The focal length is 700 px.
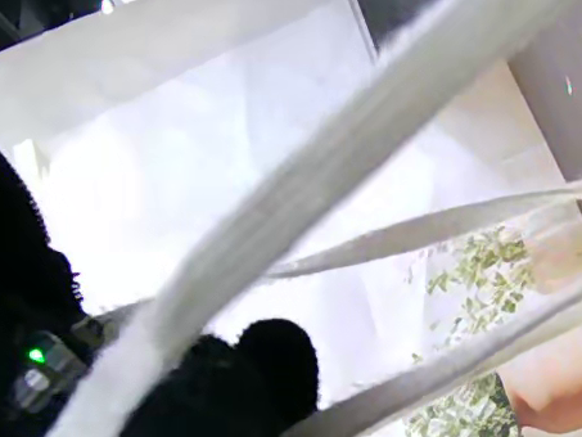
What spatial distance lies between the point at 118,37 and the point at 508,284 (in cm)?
58.3

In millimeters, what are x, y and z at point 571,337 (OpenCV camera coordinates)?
(204, 86, 487)

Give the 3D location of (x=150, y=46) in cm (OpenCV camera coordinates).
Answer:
(-15.6, -19.0, 87.0)

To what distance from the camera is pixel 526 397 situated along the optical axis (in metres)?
0.480

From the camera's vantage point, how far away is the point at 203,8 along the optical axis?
0.863m

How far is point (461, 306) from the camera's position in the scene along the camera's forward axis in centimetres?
54.6

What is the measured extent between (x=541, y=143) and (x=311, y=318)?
9.74 inches

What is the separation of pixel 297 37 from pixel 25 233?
2.148ft

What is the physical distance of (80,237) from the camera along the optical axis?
2.504 ft

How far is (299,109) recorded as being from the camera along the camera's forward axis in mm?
726

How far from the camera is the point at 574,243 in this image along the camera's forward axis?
20.79 inches

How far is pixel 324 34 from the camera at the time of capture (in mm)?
761

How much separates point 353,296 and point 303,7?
0.348m

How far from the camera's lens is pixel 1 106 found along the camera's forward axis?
93.5 cm

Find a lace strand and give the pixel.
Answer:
(405, 382)
